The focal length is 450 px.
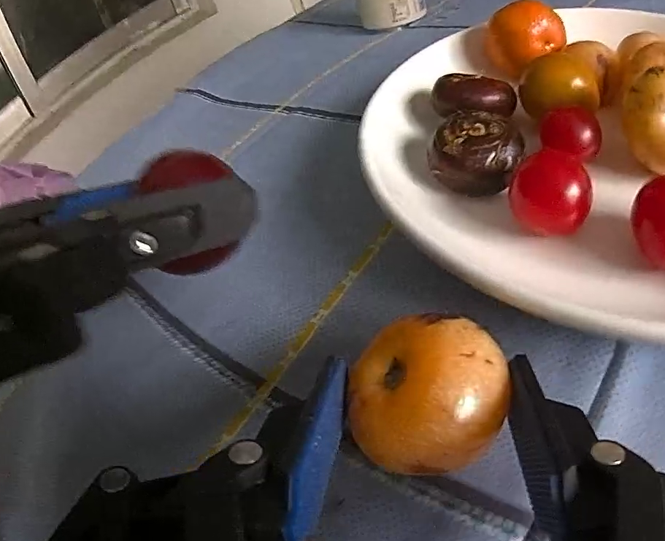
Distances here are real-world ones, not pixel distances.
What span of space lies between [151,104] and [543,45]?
118.5 cm

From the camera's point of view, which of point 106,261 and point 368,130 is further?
point 368,130

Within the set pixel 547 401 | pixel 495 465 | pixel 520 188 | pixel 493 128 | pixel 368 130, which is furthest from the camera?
pixel 368 130

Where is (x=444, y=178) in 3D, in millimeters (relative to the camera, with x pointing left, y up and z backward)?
(-43, 36, -170)

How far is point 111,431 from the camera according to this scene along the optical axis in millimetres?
173

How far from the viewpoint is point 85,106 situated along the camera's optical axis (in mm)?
1003

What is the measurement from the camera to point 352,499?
12.3 centimetres

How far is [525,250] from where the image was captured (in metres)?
0.146

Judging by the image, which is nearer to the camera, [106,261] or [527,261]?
[106,261]

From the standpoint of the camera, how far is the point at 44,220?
0.128 metres

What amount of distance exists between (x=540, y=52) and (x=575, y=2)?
21.3cm

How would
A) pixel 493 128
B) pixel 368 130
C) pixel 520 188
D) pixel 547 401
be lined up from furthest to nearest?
pixel 368 130
pixel 493 128
pixel 520 188
pixel 547 401

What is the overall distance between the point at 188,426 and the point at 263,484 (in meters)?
0.099

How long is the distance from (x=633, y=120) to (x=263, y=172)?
200 mm

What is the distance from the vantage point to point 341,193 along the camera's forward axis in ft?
0.729

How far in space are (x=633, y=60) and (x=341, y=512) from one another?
0.735 ft

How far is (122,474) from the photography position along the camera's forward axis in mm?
76

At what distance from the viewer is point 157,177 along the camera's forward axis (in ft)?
0.411

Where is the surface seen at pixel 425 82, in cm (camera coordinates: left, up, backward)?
(-4.8, 10.2, -22.4)

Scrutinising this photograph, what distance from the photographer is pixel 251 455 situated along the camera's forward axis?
7.9 centimetres

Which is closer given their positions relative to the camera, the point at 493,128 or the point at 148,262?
the point at 148,262

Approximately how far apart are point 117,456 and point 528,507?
157mm

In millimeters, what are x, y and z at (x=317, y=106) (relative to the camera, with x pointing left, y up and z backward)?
(14, 114, -301)
